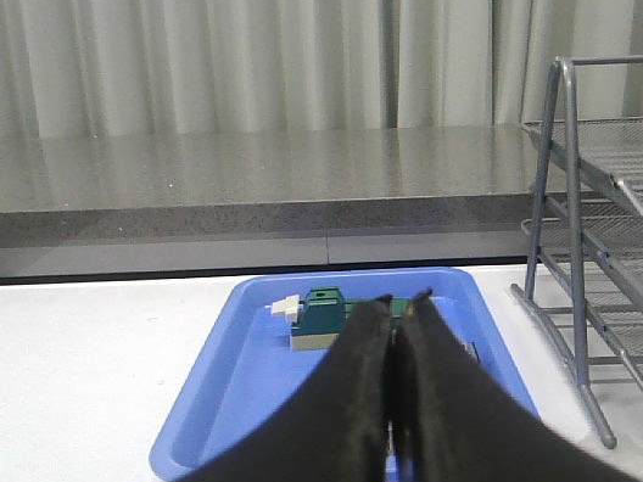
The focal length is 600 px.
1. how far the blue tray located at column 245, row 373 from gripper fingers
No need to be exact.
18 inches
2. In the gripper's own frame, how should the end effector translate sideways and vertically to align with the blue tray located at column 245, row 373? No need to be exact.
left: 5 inches, down: 10 inches
